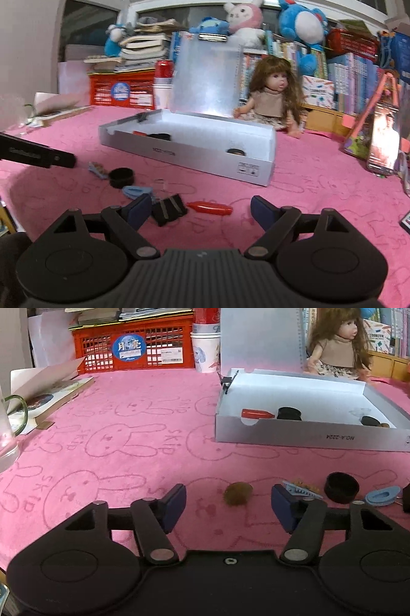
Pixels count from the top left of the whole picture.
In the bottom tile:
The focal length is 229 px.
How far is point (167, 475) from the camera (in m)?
0.21
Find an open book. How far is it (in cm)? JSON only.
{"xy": [49, 393], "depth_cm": 38.5}
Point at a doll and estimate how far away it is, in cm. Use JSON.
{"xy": [339, 341], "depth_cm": 51.5}
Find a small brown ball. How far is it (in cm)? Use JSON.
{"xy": [238, 493], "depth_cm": 18.2}
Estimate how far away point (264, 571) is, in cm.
5.3
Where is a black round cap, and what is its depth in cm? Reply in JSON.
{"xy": [341, 487], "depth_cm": 19.0}
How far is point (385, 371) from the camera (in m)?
0.61
